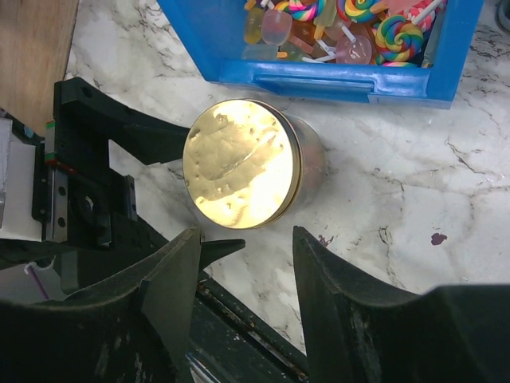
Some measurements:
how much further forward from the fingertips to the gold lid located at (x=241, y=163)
Approx. 2.3 inches

